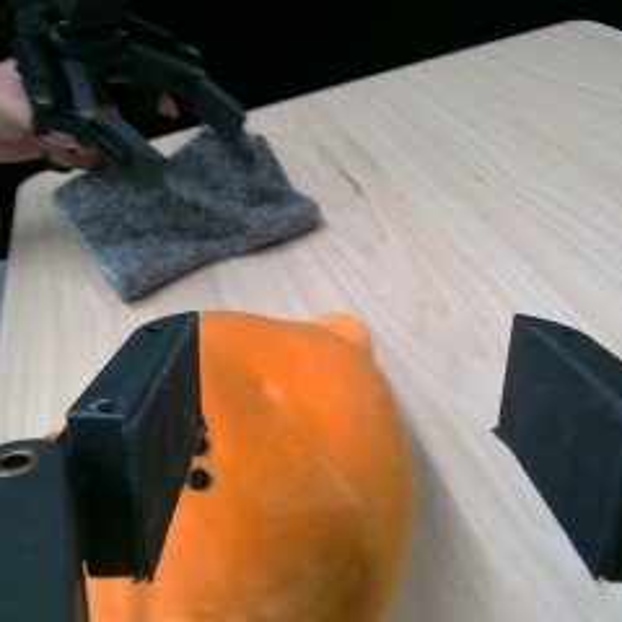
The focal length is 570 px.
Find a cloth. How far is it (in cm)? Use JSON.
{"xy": [224, 208], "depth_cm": 36.7}
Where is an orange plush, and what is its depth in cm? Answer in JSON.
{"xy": [288, 535], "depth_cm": 13.2}
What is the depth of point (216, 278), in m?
0.367
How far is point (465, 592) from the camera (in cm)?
20.5
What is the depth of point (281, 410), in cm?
15.8
